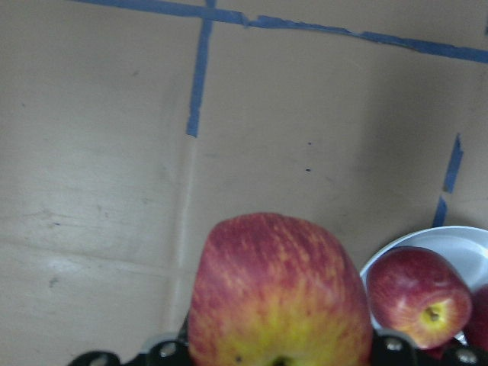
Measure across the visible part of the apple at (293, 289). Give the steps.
Actual size ≈ 5.7 cm
Endpoints: (193, 289), (364, 289)
Size in the image = 364 - 193 = 171 px
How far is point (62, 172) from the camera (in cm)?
32.4
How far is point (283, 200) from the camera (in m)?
0.325
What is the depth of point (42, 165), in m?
0.323
